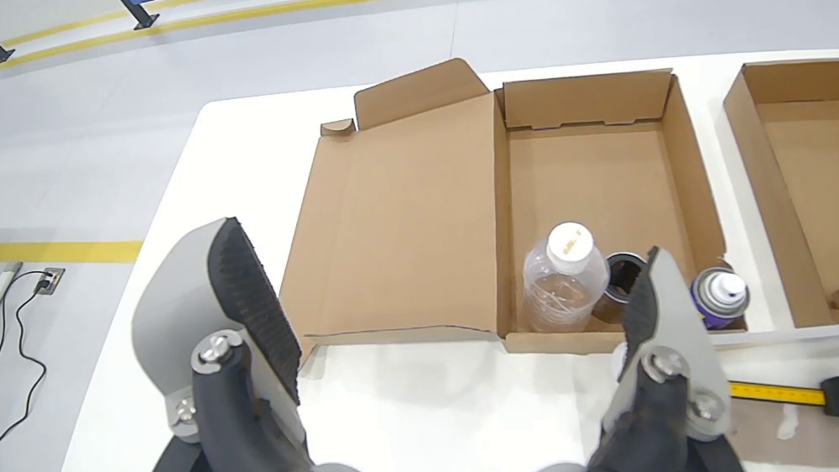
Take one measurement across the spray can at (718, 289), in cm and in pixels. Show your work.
True span ≈ 4.7 cm
Edges: (709, 269), (733, 322)
Span in the image = √((733 - 709)² + (322 - 269)²) = 58 px
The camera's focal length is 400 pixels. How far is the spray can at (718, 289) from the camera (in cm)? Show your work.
Depth = focal length · true span / span in the image = 400 · 4.7 / 58 = 32.4 cm
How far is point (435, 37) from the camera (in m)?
1.942
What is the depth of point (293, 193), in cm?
56.5
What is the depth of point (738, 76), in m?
0.461
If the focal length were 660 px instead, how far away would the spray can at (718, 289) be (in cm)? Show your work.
Depth = focal length · true span / span in the image = 660 · 4.7 / 58 = 53.5 cm
